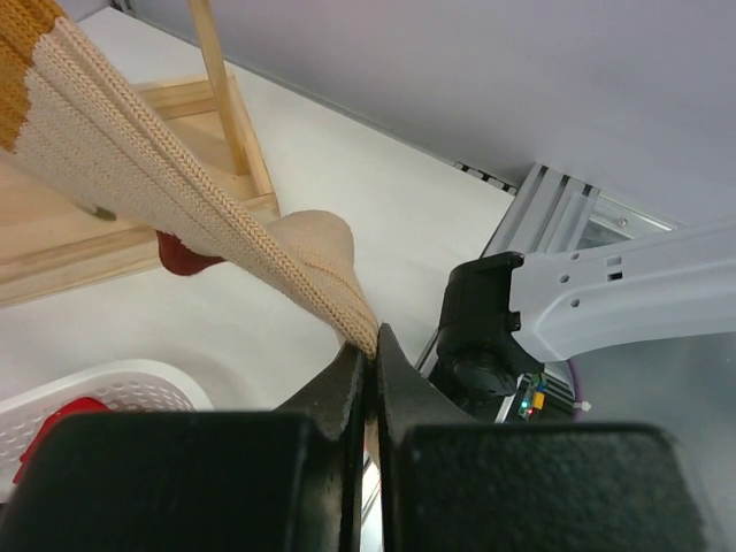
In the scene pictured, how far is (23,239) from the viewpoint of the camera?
0.471m

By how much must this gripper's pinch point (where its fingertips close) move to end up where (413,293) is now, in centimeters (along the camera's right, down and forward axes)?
(4.3, -0.2, 32.8)

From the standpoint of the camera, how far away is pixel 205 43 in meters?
0.392

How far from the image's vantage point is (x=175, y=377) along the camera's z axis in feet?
1.071

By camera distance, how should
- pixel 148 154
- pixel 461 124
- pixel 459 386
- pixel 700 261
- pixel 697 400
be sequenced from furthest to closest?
pixel 461 124, pixel 697 400, pixel 459 386, pixel 700 261, pixel 148 154

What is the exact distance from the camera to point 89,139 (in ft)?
0.377

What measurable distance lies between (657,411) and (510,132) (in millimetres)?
357

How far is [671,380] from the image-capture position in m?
0.444

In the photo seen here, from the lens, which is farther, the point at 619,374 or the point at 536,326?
the point at 619,374

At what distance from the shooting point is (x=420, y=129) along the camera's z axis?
0.632 m

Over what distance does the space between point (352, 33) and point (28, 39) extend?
548 millimetres

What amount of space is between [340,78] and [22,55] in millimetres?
585

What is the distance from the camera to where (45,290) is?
43.8 centimetres

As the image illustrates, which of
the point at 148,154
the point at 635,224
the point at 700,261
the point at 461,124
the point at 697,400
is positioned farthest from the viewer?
the point at 461,124

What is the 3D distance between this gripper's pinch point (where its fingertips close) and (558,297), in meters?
0.168

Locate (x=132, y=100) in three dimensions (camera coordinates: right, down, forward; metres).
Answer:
(-0.056, -0.041, 0.104)

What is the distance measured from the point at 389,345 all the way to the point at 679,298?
190mm

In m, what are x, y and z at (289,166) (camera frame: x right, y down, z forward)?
(-0.105, -0.138, 0.558)

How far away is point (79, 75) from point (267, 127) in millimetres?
519

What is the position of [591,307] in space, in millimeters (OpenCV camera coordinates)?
(126, 17, 260)

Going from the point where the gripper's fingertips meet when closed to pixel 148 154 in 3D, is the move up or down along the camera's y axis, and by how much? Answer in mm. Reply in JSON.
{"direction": "up", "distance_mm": 49}

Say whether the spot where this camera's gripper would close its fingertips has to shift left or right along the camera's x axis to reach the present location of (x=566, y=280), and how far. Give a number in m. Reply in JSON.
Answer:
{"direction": "right", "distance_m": 0.122}

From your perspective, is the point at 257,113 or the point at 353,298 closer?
the point at 353,298

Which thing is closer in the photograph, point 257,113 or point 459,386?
point 459,386

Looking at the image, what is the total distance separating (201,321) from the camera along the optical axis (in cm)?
44.3

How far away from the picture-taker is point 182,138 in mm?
562

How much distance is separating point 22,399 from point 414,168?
0.454 meters
